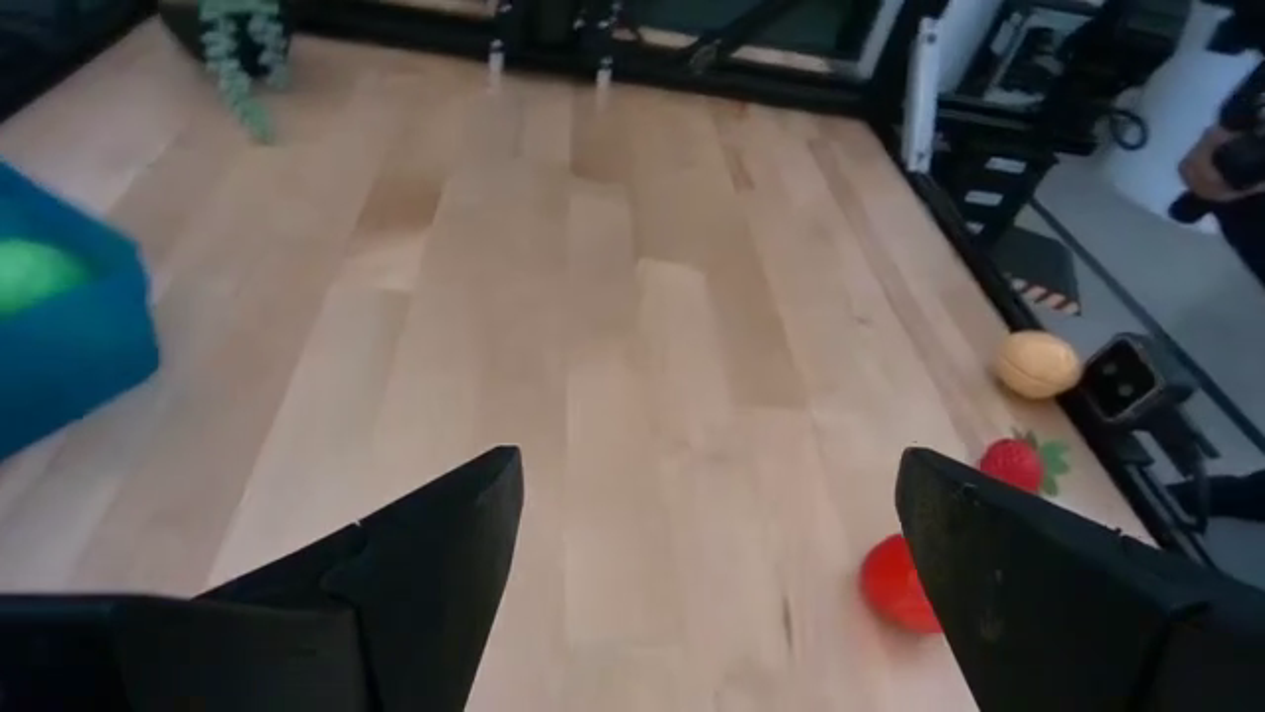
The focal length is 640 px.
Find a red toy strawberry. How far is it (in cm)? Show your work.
Pixel: (1024, 461)
Edges: (990, 445), (1062, 474)
Apparent size = √((1062 - 990)² + (474 - 445)²) = 78 px
Real size ≈ 4.0 cm
Depth = focal length · real size / apparent size = 640 · 4.0 / 78 = 32.8 cm
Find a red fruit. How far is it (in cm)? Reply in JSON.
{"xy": [894, 594], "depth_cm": 27.3}
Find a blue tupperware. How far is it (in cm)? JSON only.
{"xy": [76, 343], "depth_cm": 26.7}
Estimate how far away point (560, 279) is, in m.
0.414
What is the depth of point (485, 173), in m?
0.488
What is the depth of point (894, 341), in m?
0.434
